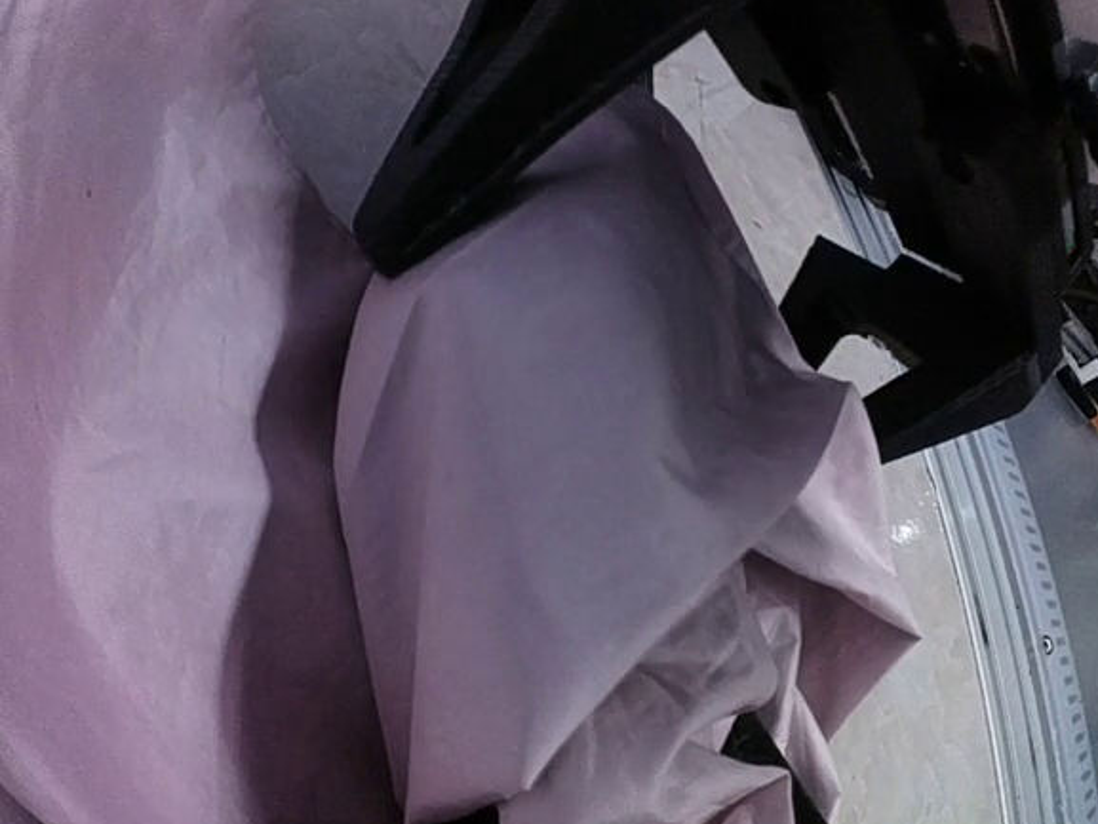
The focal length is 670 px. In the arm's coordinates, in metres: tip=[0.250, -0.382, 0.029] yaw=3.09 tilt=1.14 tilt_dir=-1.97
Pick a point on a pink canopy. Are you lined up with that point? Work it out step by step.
Pink canopy: pixel (552, 512)
Spot straight below the gripper: (619, 729)
Error right in the image ≈ -0.024 m
Error up in the image ≈ 0.025 m
Image right, in the arm's axes = (cos(yaw), sin(yaw)) = (cos(3.09), sin(3.09)) = (-0.999, 0.052)
Image up, in the arm's axes = (-sin(yaw), cos(yaw)) = (-0.052, -0.999)
Move = error right × image right + error up × image up = -0.024 × (-0.999, 0.052) + 0.025 × (-0.052, -0.999) = (0.023, -0.026) m
Target = tip + move = (0.250, -0.382) + (0.023, -0.026) = (0.273, -0.408) m
Distance to move = √(0.023² + (-0.026)²) = 0.035 m
Lined up (within 0.02 m)? 0.035 ≥ 0.02, so no
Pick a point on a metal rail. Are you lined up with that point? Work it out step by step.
Metal rail: pixel (1022, 596)
Spot straight below the gripper: (619, 729)
Error right in the image ≈ 0.269 m
Error up in the image ≈ 0.057 m
Image right, in the arm's axes = (cos(yaw), sin(yaw)) = (cos(3.09), sin(3.09)) = (-0.999, 0.052)
Image up, in the arm's axes = (-sin(yaw), cos(yaw)) = (-0.052, -0.999)
Move = error right × image right + error up × image up = 0.269 × (-0.999, 0.052) + 0.057 × (-0.052, -0.999) = (-0.272, -0.043) m
Target = tip + move = (0.250, -0.382) + (-0.272, -0.043) = (-0.022, -0.425) m
Distance to move = √((-0.272)² + (-0.043)²) = 0.275 m
Lined up (within 0.02 m)? 0.275 ≥ 0.02, so no
